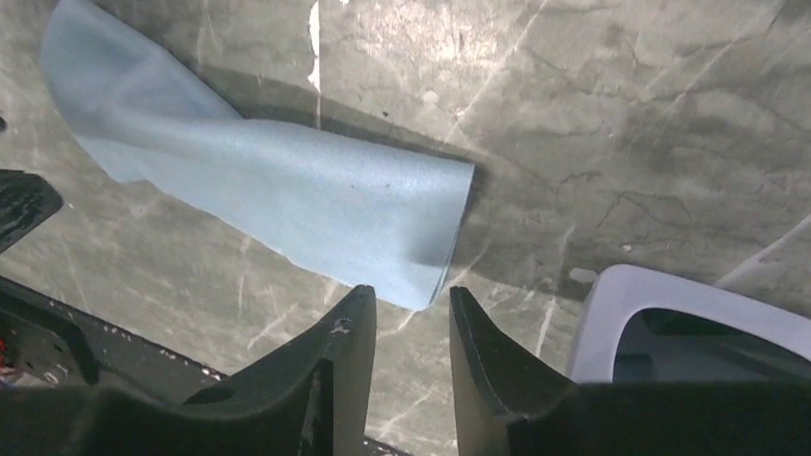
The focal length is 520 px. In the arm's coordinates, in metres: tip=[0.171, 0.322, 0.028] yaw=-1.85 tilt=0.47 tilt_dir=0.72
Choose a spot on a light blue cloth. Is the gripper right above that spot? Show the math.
Light blue cloth: pixel (350, 204)
Where the gripper would land: (428, 263)
Offset right in the picture ≈ -0.022 m
Offset up in the picture ≈ 0.020 m
Picture right, in the arm's axes = (cos(yaw), sin(yaw)) = (cos(-1.85), sin(-1.85)) = (-0.276, -0.961)
Picture up, in the arm's axes = (-sin(yaw), cos(yaw)) = (0.961, -0.276)
Move = offset right × picture right + offset up × picture up = -0.022 × (-0.276, -0.961) + 0.020 × (0.961, -0.276) = (0.025, 0.016) m
New position = tip + move = (0.171, 0.322) + (0.025, 0.016) = (0.196, 0.338) m
Length of the move = √(0.025² + 0.016²) = 0.030 m
Lined up (within 0.02 m)? 0.030 ≥ 0.02, so no
